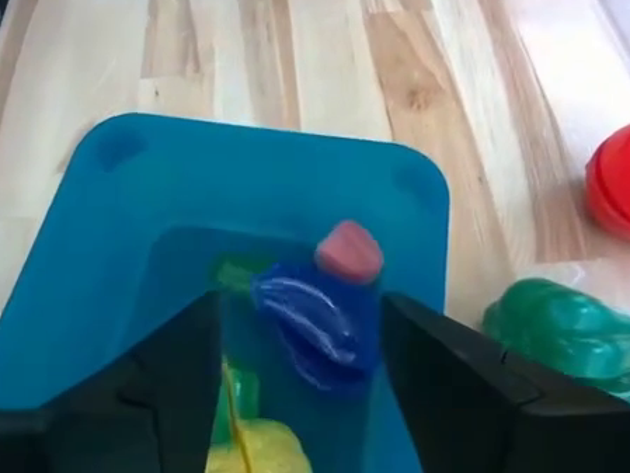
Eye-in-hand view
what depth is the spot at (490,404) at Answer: 2.6 inches.
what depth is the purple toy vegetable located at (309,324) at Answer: 6.6 inches.
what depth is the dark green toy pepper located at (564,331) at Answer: 6.2 inches.
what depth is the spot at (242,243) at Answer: 8.1 inches.
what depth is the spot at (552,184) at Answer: 9.0 inches.
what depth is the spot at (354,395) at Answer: 7.1 inches.
